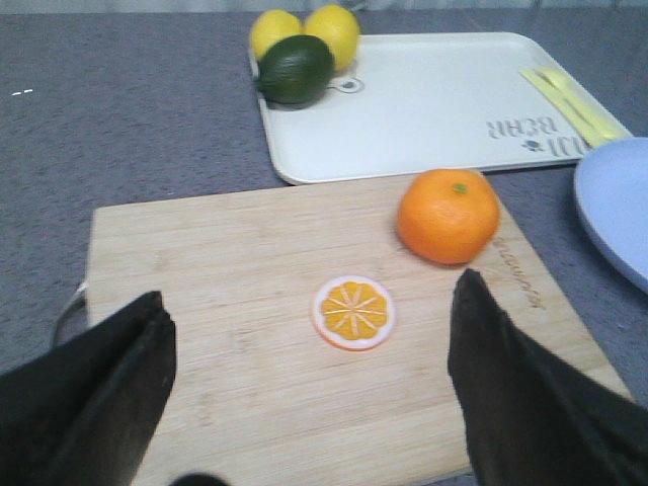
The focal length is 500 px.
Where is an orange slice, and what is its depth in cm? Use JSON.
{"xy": [354, 309], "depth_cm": 33.5}
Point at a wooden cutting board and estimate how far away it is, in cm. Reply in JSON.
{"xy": [270, 405], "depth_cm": 28.8}
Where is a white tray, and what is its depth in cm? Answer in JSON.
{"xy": [423, 101], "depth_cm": 55.1}
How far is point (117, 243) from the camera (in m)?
0.358
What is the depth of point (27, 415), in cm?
6.5
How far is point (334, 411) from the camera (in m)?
0.289
